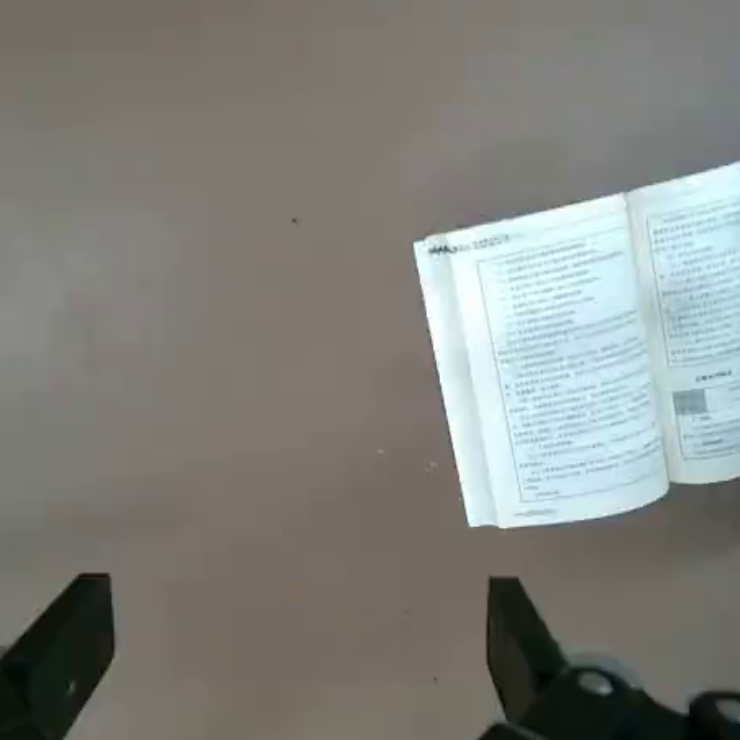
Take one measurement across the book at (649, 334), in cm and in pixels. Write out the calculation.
Actual size ≈ 24.0 cm
Endpoints: (615, 195), (686, 483)
Apparent size = sqrt((686 - 615)^2 + (483 - 195)^2) = 297 px
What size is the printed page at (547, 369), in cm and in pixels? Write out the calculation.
Actual size ≈ 23.6 cm
Endpoints: (518, 218), (576, 519)
Apparent size = sqrt((576 - 518)^2 + (519 - 218)^2) = 307 px
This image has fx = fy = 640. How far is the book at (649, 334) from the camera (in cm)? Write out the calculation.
Distance = focal length * actual size / apparent size = 640 * 24.0 / 297 = 51.7 cm
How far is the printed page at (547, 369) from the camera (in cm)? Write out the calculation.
Distance = focal length * actual size / apparent size = 640 * 23.6 / 307 = 49.2 cm
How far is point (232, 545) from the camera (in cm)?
52.6
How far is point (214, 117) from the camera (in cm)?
46.6
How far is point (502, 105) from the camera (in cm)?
47.2
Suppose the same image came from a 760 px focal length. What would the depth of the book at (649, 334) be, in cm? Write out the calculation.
Distance = focal length * actual size / apparent size = 760 * 24.0 / 297 = 61.4 cm
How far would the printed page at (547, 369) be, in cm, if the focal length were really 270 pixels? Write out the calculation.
Distance = focal length * actual size / apparent size = 270 * 23.6 / 307 = 20.8 cm
